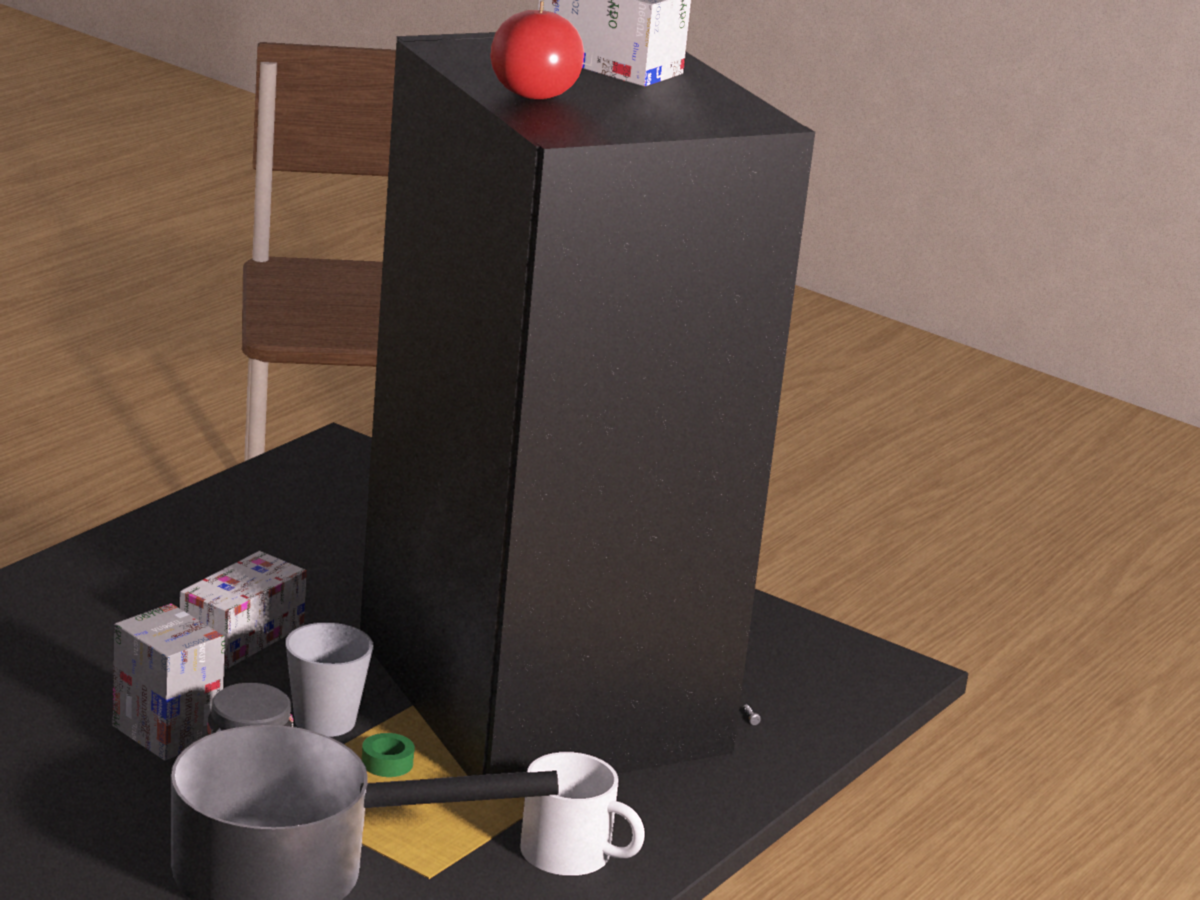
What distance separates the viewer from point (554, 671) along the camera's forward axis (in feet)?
8.04

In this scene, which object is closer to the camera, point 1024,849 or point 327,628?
point 327,628

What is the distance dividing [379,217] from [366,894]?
4.06m

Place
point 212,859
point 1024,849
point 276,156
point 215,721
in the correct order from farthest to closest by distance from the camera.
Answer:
1. point 276,156
2. point 1024,849
3. point 215,721
4. point 212,859

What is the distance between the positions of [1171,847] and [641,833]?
189.7 cm

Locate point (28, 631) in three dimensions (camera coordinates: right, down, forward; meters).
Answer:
(-0.581, 0.184, 2.683)

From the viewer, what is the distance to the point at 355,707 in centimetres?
255.4

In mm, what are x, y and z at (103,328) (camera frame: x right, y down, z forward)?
(-1033, -253, 5490)

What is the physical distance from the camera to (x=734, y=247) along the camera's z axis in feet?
7.67

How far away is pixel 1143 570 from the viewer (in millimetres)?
4904

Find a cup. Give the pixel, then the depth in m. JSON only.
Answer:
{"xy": [327, 675], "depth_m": 2.510}

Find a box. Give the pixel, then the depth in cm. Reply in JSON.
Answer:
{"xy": [165, 679], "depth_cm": 244.9}

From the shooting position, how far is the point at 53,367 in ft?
17.34

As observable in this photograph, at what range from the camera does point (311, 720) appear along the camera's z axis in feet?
8.34

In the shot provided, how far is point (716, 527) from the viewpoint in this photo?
2463 millimetres

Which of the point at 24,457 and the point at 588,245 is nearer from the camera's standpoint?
the point at 588,245

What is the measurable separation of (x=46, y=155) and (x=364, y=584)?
13.077 ft

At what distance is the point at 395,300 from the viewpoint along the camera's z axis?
2.54 metres

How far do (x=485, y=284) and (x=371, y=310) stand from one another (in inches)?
85.35
